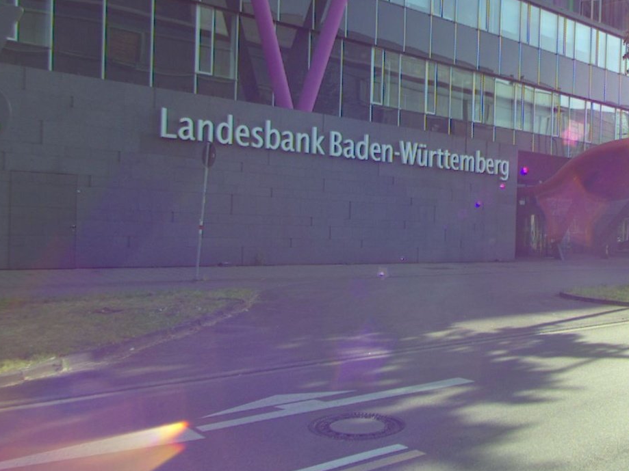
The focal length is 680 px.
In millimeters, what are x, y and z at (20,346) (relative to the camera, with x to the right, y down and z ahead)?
(-3290, 1218, 8381)

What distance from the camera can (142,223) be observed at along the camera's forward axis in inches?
781

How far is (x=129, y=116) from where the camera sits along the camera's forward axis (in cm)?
1951

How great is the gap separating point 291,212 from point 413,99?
12.0 metres

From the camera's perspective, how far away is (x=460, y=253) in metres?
26.5

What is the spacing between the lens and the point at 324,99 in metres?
24.4

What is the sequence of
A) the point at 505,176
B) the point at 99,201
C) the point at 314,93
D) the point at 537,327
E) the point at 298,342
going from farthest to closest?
the point at 505,176, the point at 314,93, the point at 99,201, the point at 537,327, the point at 298,342

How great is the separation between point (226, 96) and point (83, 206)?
5095mm

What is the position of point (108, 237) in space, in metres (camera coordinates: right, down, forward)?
(-5.42, 0.05, 19.36)

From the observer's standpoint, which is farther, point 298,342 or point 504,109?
point 504,109

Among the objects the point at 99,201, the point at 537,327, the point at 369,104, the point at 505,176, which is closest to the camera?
the point at 537,327

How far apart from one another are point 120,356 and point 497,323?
18.7 ft

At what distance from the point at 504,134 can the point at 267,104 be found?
40.5ft

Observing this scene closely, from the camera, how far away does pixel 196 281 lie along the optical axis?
661 inches

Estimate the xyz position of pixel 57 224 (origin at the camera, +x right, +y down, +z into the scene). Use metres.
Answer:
(-6.46, -0.27, 18.68)

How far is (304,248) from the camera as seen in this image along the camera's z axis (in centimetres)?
2265

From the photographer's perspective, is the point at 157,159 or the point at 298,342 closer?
the point at 298,342

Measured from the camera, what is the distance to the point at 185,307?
37.6 feet

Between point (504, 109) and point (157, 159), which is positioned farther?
point (504, 109)

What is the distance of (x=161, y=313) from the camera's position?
35.3ft

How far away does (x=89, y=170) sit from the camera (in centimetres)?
1905

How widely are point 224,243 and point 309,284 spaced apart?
5129 mm

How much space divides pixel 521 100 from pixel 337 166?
11609mm
